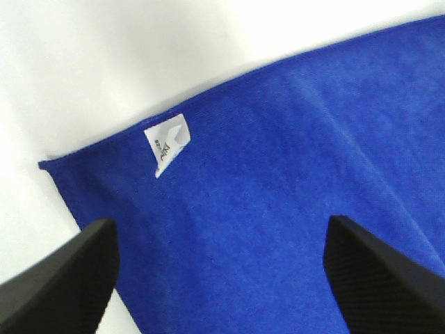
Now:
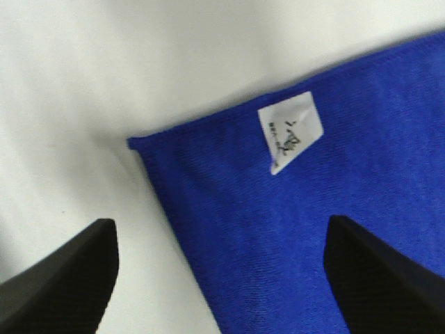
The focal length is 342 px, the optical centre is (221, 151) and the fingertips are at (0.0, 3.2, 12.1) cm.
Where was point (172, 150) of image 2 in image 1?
[78, 169]
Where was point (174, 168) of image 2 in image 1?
[81, 184]
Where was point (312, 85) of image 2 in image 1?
[183, 109]
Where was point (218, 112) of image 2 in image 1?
[112, 135]
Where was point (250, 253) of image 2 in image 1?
[153, 250]
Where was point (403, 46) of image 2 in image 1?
[246, 76]
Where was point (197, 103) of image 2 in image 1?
[95, 130]
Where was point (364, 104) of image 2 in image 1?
[225, 119]
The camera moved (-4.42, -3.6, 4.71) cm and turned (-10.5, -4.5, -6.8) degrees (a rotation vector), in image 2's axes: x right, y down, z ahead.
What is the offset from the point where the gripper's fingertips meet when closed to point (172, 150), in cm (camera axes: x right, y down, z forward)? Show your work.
Match in image 1: (78, 169)
Lens distortion: small
With the camera's turn undone = (78, 169) rotated by (10.5, 4.5, 6.8) degrees = (110, 91)
Shift in x = 110 - 172 = -62 px
Pixels from centre = 110 - 221 = -111 px
Depth = (focal length * move right - pixels from centre * move ahead) / shift = (342 * (-4.42) - (-111) * 4.71) / (-62) = (-1511.64 - (-522.81)) / (-62) = -988.83 / (-62) = 15.9 cm
Right of the camera = (x - centre x) * depth / focal length = (172 - 221) * 15.9 / 342 = -2.3 cm
Down from the camera = (y - centre y) * depth / focal length = (150 - 151) * 15.9 / 342 = 0.0 cm
From the fingertips = (right, down, depth) - fingertips = (-2.3, 0.0, 15.9) - (0.0, 3.2, 12.1) = (-2.3, -3.2, 3.8) cm
Would closing now pinch that exact spot? no
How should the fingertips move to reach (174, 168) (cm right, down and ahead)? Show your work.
Match in image 1: (81, 184)
Lens distortion: small
With the camera's turn undone = (81, 184) rotated by (10.5, 4.5, 6.8) degrees = (112, 106)
Shift in x = 112 - 174 = -62 px
Pixels from centre = 112 - 221 = -109 px
Depth = (focal length * move right - pixels from centre * move ahead) / shift = (342 * (-4.42) - (-109) * 4.71) / (-62) = (-1511.64 - (-513.39)) / (-62) = -998.25 / (-62) = 16.1 cm
Right of the camera = (x - centre x) * depth / focal length = (174 - 221) * 16.1 / 342 = -2.2 cm
Down from the camera = (y - centre y) * depth / focal length = (168 - 151) * 16.1 / 342 = 0.8 cm
From the fingertips = (right, down, depth) - fingertips = (-2.2, 0.8, 16.1) - (0.0, 3.2, 12.1) = (-2.2, -2.4, 4.0) cm
Would closing now pinch that exact spot? no
